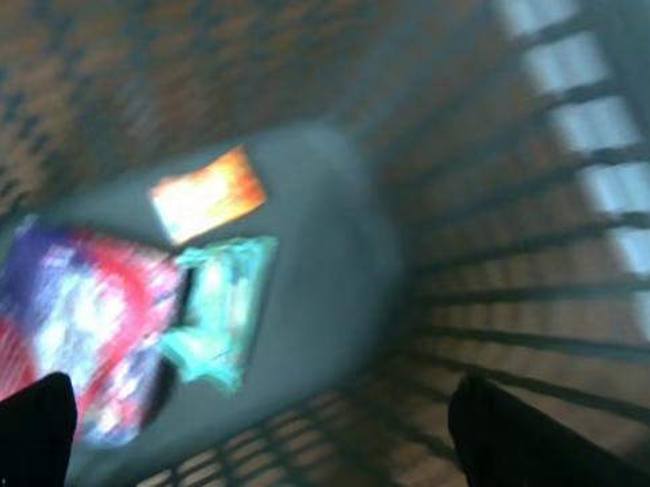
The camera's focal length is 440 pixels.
<question>For alignment with the teal packet, what lateral step should the arm take? (in inches) A rough figure will do.</question>
<answer>left: 2</answer>
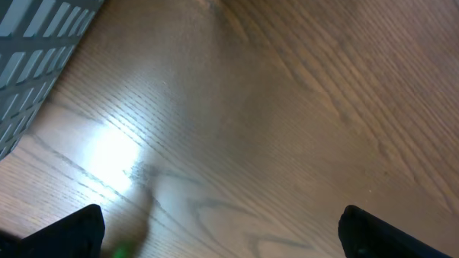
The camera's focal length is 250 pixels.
<question>For alignment with the grey slatted bin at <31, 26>, what lateral step should the arm take? (in inches) A rough figure will do.</question>
<answer>left: 5</answer>
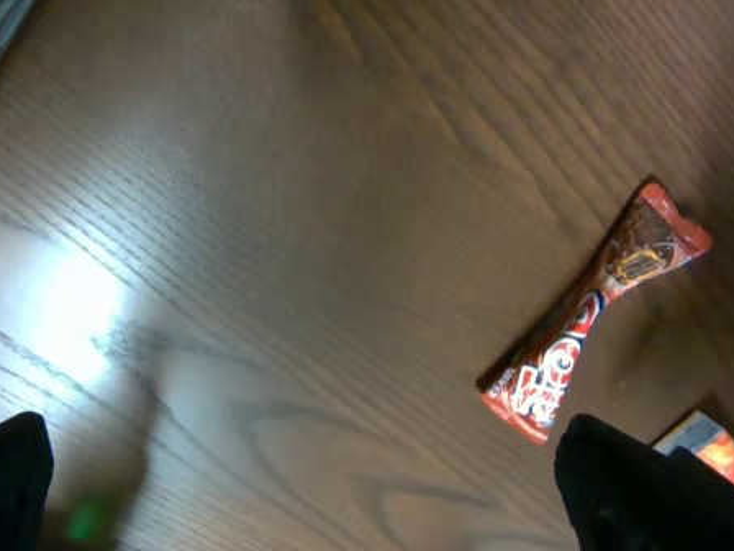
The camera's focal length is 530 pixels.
<question>For alignment with the packet at <652, 240>, what lateral step should the arm take? (in inches) A rough figure will do.</question>
<answer>right: 9</answer>
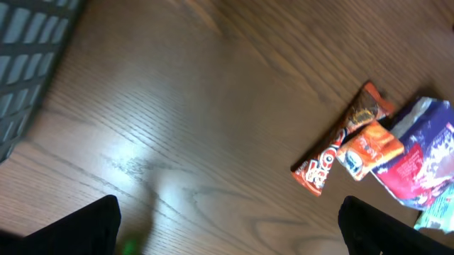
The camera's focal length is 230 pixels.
<question>For alignment with the packet at <369, 108>, what lateral step should the arm take? (in inches) A rough figure will do.</question>
<answer>right: 8</answer>
